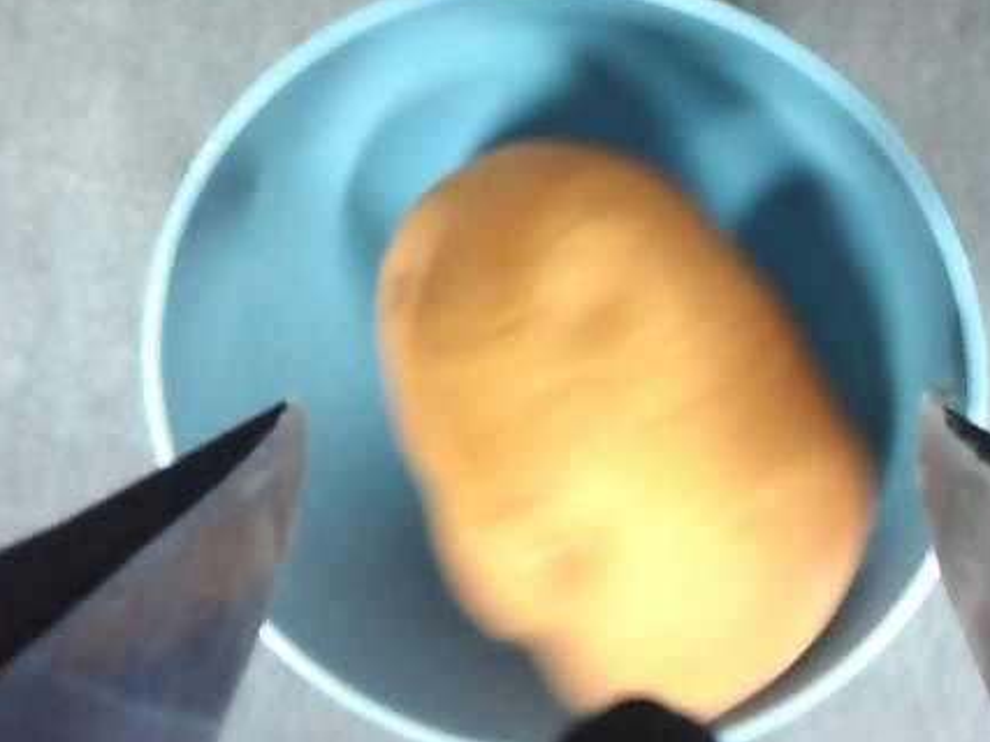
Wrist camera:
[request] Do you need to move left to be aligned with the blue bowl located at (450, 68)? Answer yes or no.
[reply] Yes.
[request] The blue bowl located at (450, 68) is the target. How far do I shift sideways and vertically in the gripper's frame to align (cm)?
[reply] 2.8 centimeters left and 3.5 centimeters up.
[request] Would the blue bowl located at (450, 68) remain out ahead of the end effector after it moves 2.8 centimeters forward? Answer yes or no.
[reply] Yes.
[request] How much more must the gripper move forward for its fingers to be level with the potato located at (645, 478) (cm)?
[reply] 1.3 centimeters.
